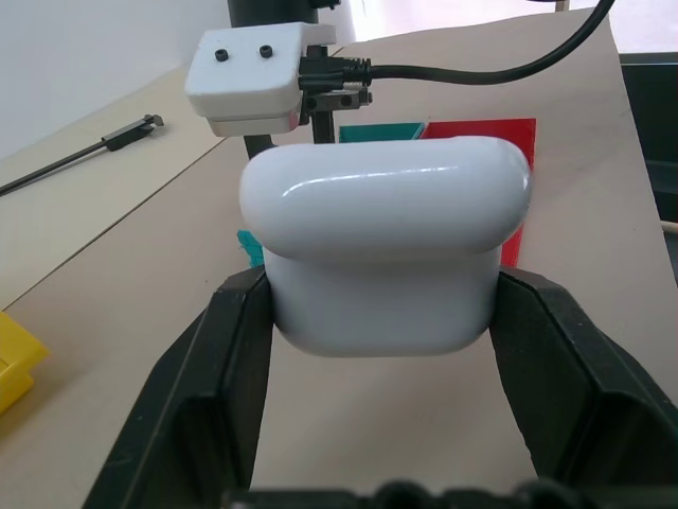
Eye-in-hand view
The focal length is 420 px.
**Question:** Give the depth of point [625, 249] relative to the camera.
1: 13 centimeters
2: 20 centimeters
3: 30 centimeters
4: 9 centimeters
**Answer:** 2

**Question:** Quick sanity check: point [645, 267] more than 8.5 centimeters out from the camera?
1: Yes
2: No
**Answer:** 1

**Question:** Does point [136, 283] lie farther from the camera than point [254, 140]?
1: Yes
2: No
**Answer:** 1

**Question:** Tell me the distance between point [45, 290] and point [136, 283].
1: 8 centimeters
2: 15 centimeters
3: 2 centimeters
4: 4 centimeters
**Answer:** 1

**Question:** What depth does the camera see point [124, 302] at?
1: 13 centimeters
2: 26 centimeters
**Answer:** 2

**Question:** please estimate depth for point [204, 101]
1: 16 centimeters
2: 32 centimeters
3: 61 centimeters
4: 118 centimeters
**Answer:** 1

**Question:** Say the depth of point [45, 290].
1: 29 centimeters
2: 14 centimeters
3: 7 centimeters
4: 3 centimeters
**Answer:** 1

